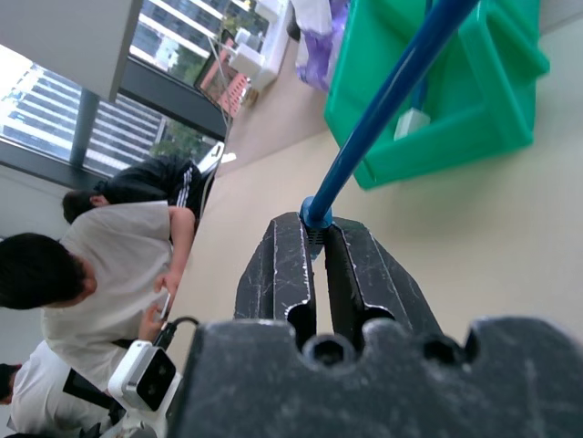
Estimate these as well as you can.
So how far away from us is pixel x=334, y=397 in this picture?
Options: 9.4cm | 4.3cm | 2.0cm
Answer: 4.3cm
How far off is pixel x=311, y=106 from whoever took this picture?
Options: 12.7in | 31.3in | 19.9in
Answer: 19.9in
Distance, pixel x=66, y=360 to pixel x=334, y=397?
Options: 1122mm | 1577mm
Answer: 1122mm
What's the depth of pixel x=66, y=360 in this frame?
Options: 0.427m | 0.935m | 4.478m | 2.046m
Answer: 0.935m
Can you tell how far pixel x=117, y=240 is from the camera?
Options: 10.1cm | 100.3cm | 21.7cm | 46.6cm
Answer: 100.3cm
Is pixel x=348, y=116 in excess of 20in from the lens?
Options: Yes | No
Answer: No
